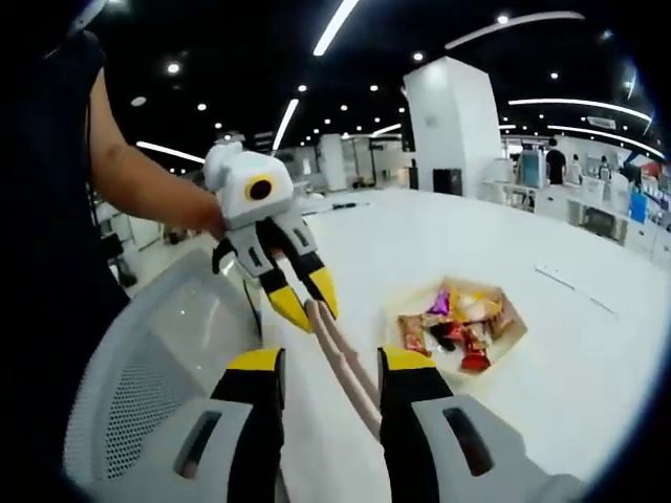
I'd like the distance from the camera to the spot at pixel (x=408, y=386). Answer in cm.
It's 6.8 cm away.
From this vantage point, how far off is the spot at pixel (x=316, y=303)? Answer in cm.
Around 19.0 cm.
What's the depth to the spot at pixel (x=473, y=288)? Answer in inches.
The spot at pixel (x=473, y=288) sits about 12.5 in away.
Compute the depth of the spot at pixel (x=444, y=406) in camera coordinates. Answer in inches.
Estimated at 2.0 in.
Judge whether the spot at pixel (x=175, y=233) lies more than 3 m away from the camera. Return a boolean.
True
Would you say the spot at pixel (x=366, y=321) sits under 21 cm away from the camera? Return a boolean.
False
